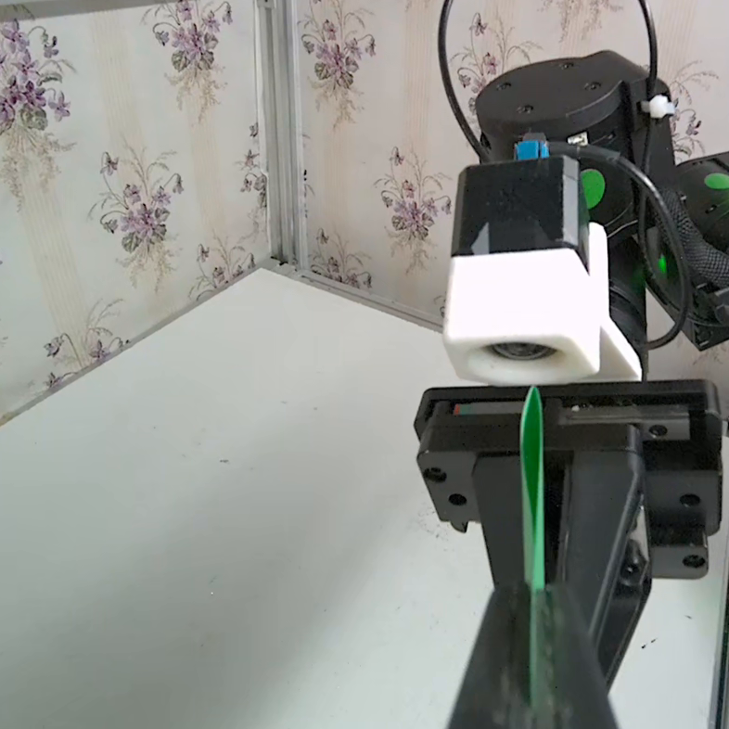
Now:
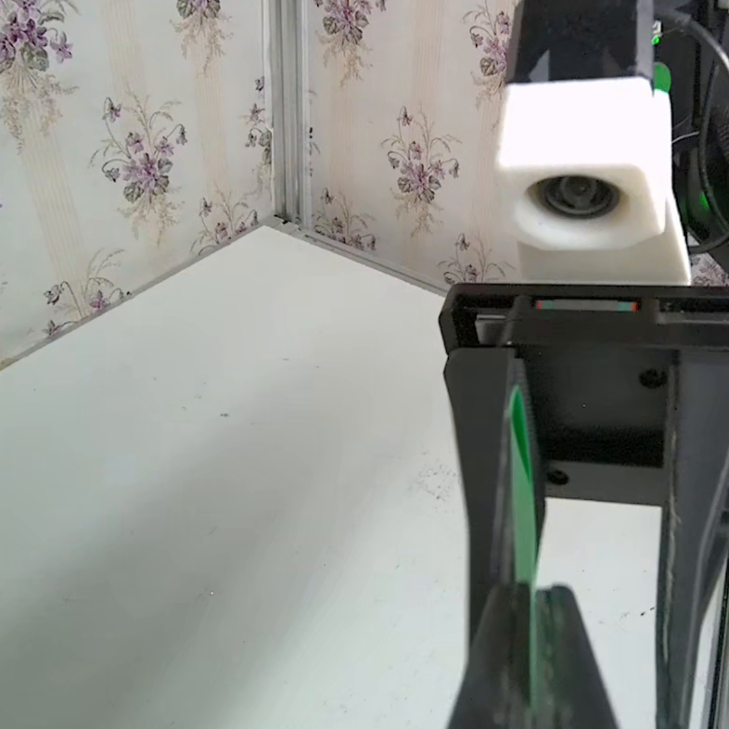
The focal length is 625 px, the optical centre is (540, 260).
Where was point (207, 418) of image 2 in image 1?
[207, 465]
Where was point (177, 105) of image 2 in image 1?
[173, 155]
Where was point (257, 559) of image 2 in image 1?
[258, 607]
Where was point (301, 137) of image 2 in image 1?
[296, 180]
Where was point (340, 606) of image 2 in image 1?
[342, 651]
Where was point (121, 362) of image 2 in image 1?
[121, 411]
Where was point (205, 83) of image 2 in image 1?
[200, 132]
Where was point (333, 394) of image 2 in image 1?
[331, 436]
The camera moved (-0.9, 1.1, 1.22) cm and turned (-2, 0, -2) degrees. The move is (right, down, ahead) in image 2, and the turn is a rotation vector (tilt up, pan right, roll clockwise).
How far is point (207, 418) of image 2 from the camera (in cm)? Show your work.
Match in image 1: (207, 465)
Lens distortion: small, but non-square pixels can throw off triangulation
Estimated depth: about 60.7 cm
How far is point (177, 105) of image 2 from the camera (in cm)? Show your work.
Match in image 1: (173, 155)
Lens distortion: small, but non-square pixels can throw off triangulation
Estimated depth: about 76.4 cm
